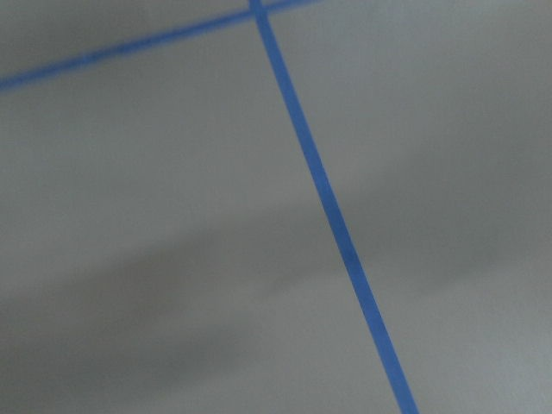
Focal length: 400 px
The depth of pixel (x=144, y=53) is 30.8 centimeters.
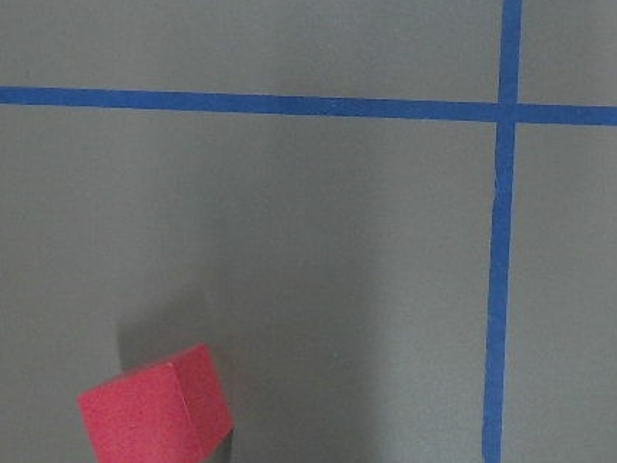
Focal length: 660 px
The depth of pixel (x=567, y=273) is 34.7 centimeters.
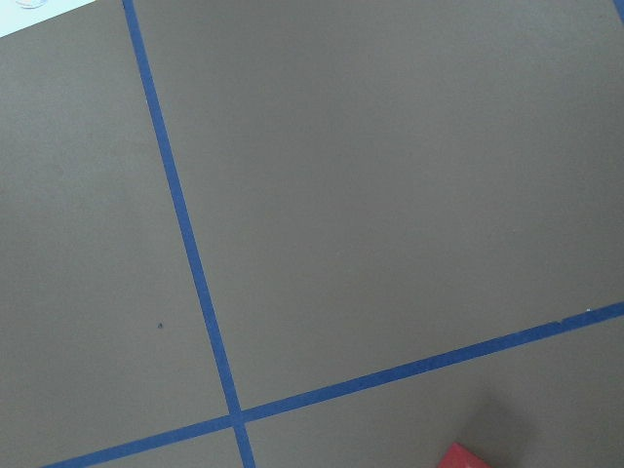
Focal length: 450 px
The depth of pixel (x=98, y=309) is 39.7 centimeters.
